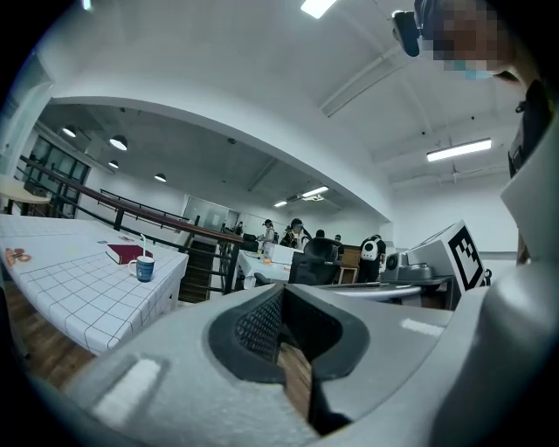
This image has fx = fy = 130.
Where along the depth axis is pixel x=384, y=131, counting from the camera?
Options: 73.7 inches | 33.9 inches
73.7 inches
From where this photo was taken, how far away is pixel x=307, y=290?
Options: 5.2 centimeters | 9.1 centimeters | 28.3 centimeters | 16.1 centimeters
9.1 centimeters
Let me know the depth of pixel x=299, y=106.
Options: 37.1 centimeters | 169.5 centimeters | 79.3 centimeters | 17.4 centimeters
169.5 centimeters
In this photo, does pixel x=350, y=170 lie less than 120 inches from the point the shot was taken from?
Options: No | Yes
Yes
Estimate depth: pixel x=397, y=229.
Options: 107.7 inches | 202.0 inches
107.7 inches
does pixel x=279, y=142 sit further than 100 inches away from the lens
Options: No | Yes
No
